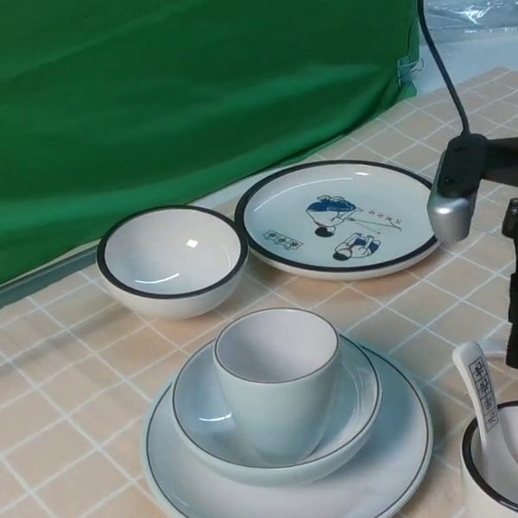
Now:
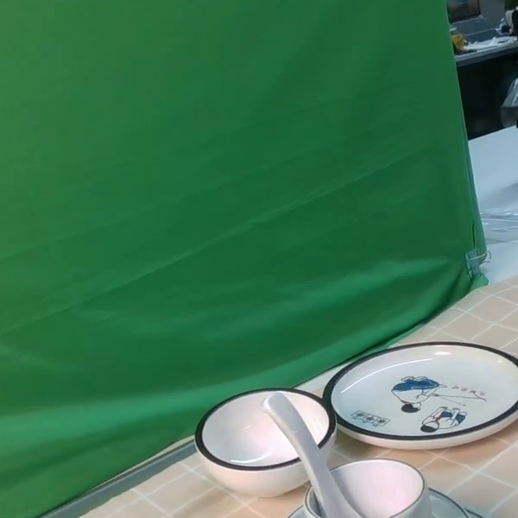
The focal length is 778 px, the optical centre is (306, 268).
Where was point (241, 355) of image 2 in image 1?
[149, 159]
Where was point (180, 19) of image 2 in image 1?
out of view
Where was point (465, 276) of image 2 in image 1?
[394, 84]
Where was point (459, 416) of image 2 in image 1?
[373, 245]
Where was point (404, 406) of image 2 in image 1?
[318, 229]
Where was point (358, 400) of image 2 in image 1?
[271, 218]
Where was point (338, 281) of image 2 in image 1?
[260, 84]
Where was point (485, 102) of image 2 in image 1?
out of view
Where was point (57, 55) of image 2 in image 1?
out of view
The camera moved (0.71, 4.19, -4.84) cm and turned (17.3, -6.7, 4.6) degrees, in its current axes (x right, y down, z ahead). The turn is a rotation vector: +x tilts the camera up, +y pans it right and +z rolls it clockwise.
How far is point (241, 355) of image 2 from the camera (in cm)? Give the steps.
Same point in image 1: (149, 159)
Lens distortion: small
With the camera's turn undone = (149, 159) rotated by (-17.3, 6.7, -4.6) degrees = (243, 405)
Parallax in y = 405 - 355 = 50 px
Pixels from centre = 405 - 268 = 137 px
Depth = (focal length · move down - pixels from centre · move ahead) / parallax = (778 · 4.19 - 137 · (-4.84)) / 50 = (3259.82 - (-663.08)) / 50 = 3922.9 / 50 = 78.5 cm
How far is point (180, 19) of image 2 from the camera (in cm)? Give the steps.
Same point in image 1: out of view, so can't triangulate
Depth ≈ 68.5 cm
